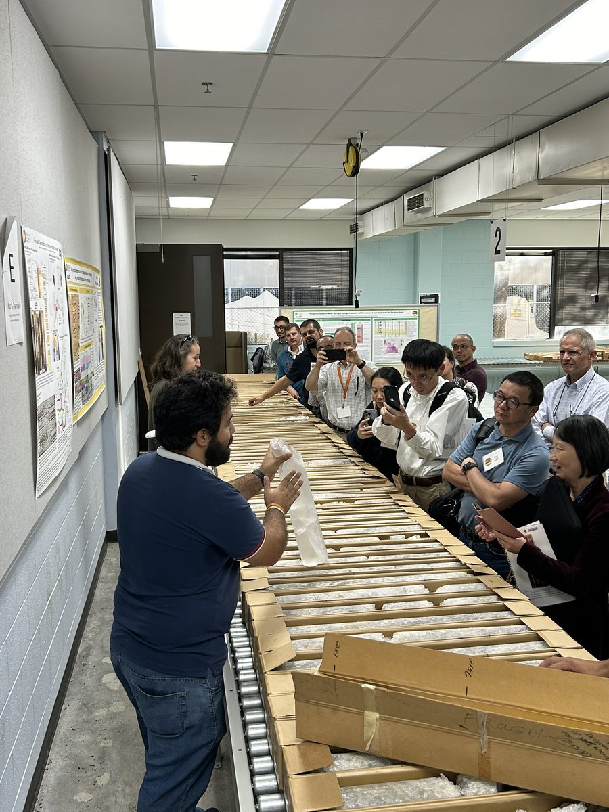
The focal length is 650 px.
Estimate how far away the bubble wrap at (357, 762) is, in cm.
131.1
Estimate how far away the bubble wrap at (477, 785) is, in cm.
124.3
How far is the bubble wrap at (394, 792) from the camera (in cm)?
122.7
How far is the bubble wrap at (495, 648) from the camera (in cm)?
170.4
